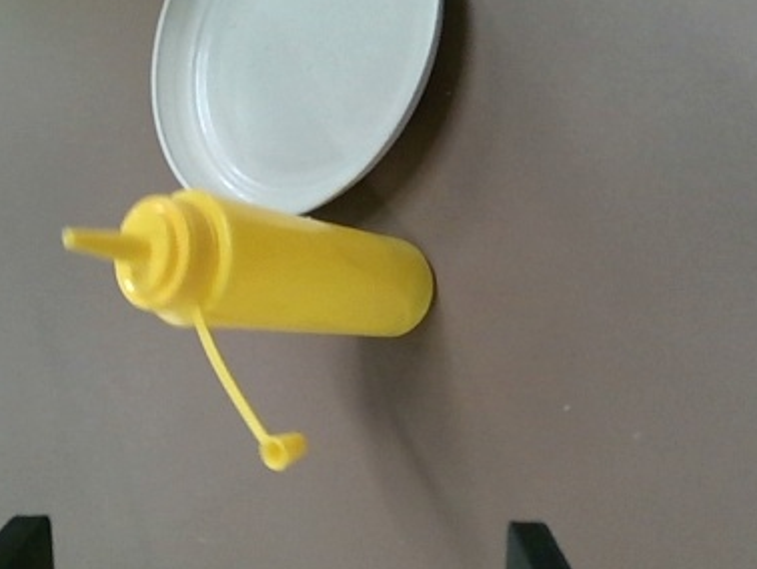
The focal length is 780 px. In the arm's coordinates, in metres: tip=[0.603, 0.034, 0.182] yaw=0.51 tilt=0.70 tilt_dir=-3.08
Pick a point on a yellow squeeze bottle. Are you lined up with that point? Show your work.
Yellow squeeze bottle: at (205, 261)
Spot straight below the gripper: (587, 463)
Gap right in the image ≈ -0.071 m
Gap up in the image ≈ 0.073 m
Image right, in the arm's axes = (cos(yaw), sin(yaw)) = (cos(0.51), sin(0.51)) = (0.873, 0.488)
Image up, in the arm's axes = (-sin(yaw), cos(yaw)) = (-0.488, 0.873)
Move = gap right · image right + gap up · image up = -0.071 · (0.873, 0.488) + 0.073 · (-0.488, 0.873) = (-0.098, 0.029) m
Target = tip + move = (0.603, 0.034) + (-0.098, 0.029) = (0.505, 0.063) m
Length of the move = √((-0.098)² + 0.029²) = 0.102 m
Lined up (within 0.02 m)? 0.102 ≥ 0.02, so no
